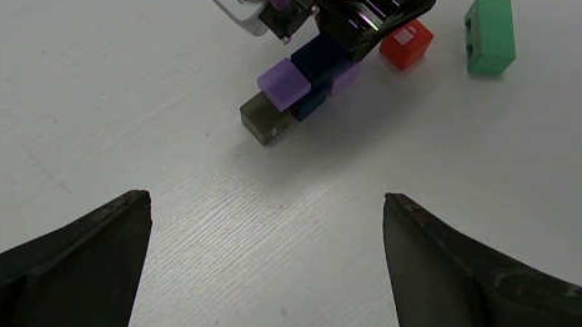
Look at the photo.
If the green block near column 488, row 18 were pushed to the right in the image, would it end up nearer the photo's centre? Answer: no
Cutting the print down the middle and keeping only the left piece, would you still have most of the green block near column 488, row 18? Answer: no
